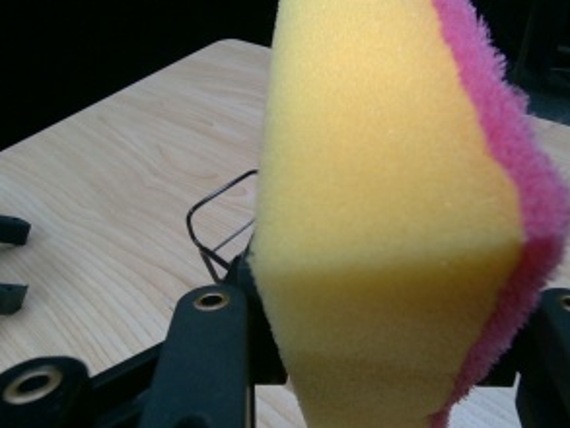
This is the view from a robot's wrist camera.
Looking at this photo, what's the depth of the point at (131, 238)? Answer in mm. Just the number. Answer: 367
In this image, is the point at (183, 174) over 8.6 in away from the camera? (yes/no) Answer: Yes.
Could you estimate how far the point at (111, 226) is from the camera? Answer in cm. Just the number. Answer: 38.2
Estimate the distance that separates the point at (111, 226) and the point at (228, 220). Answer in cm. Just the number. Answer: 10.4
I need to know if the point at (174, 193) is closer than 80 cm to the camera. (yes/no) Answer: Yes.
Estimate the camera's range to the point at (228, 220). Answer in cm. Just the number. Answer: 36.1
